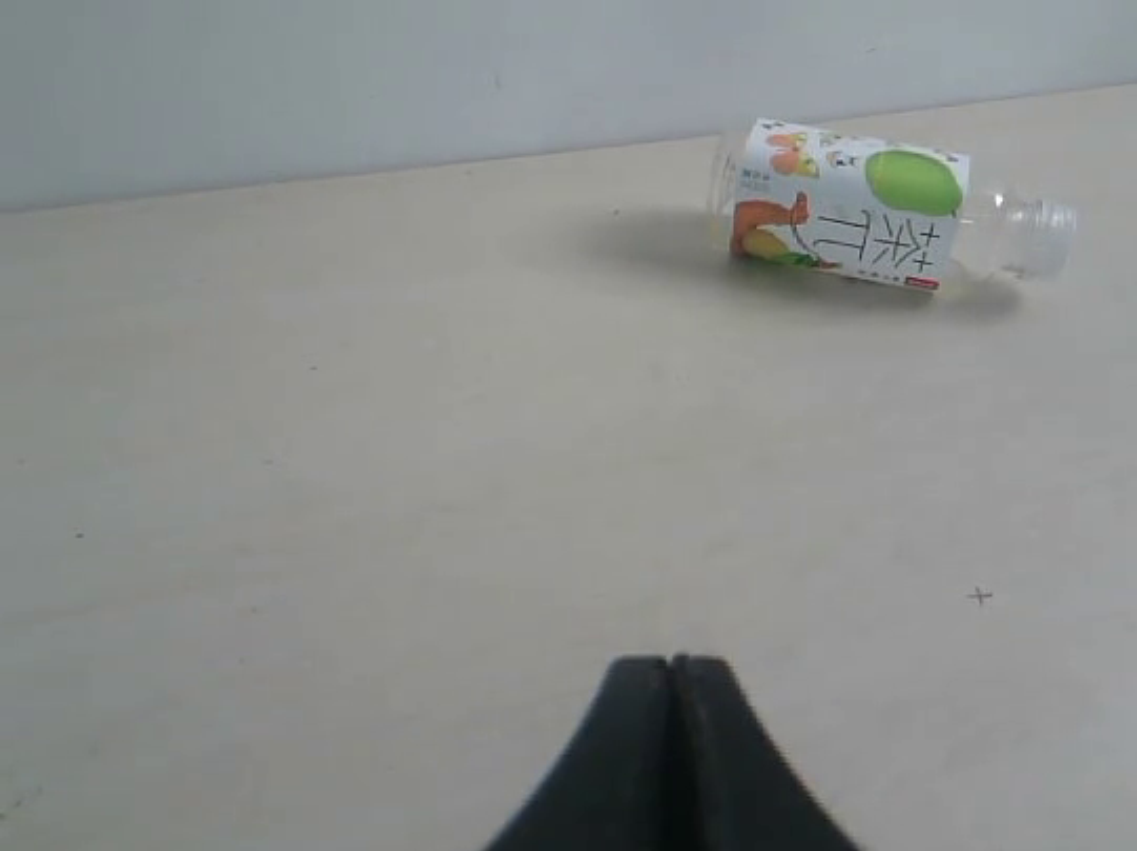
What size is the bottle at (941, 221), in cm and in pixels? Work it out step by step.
Real size ≈ 20.3 cm
Edges: (711, 179), (1068, 245)
Apparent size = √((1068 - 711)² + (245 - 179)²) = 363 px
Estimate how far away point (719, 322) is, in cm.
50.5
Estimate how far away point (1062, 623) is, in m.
0.377
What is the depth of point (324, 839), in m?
0.299
